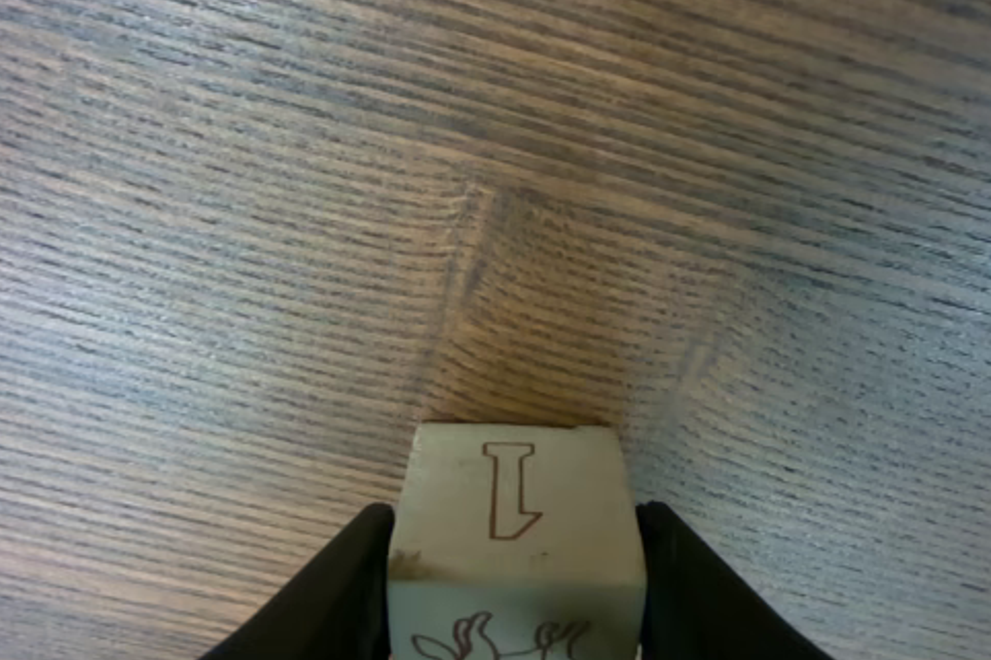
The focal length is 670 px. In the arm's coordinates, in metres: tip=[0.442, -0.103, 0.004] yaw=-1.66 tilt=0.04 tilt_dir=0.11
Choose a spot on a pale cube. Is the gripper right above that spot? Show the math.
Pale cube: at (519, 527)
Where the gripper would land: (517, 538)
Error right in the picture ≈ 0.001 m
Error up in the picture ≈ 0.010 m
Picture right, in the arm's axes = (cos(yaw), sin(yaw)) = (cos(-1.66), sin(-1.66)) = (-0.089, -0.996)
Picture up, in the arm's axes = (-sin(yaw), cos(yaw)) = (0.996, -0.089)
Move = error right * picture right + error up * picture up = 0.001 * (-0.089, -0.996) + 0.010 * (0.996, -0.089) = (0.010, -0.002) m
New position = tip + move = (0.442, -0.103) + (0.010, -0.002) = (0.452, -0.105) m
Distance to move = sqrt(0.010^2 + (-0.002)^2) = 0.010 m
Lined up (within 0.02 m)? 0.010 < 0.02, so yes
